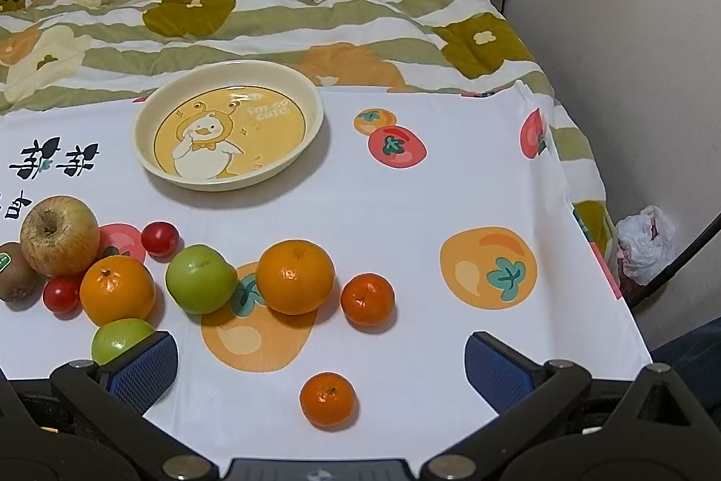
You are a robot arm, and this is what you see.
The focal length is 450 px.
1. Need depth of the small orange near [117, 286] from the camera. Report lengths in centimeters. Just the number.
31.1
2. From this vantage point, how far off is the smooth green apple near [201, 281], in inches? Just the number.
12.5
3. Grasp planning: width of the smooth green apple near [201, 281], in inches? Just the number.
2.0
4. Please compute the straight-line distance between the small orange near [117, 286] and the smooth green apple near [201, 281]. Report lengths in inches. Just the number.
2.6
